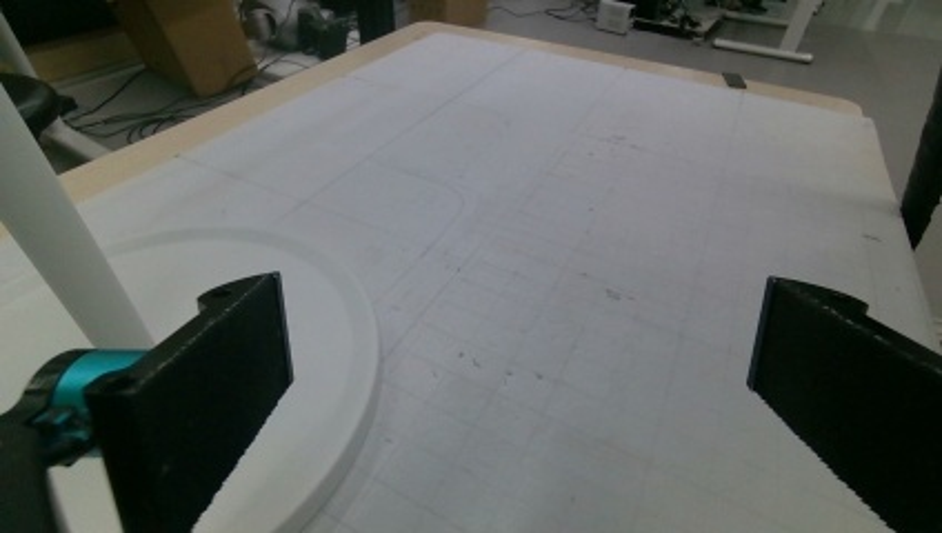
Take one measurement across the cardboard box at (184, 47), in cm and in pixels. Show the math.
Physical size ≈ 42.5 cm
Endpoints: (136, 47), (247, 47)
Size in pixels = 247 − 136 = 111 px
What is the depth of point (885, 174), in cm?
39.8
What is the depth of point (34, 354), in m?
0.21
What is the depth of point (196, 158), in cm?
37.2
